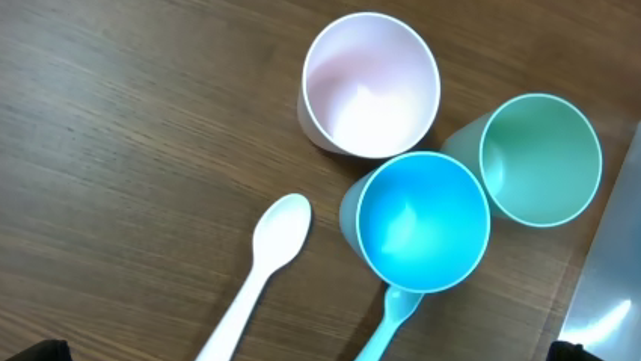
The surface at (620,260) lies at roughly 34.0cm from the camera.
Comparing the surface at (521,357) with the surface at (100,215), the object at greater depth is the surface at (521,357).
Looking through the camera, the surface at (358,127) is about 34.5cm away.
The surface at (521,357) and the surface at (569,139) are 16.7cm apart.
The distance between the lens and the surface at (12,147) is 30.4cm.
Measured point to point, the surface at (358,127) and the surface at (12,147) are 22.5cm apart.
The surface at (617,222) lies at roughly 35.9cm from the camera.
The surface at (569,139) lies at roughly 30.3cm from the camera.
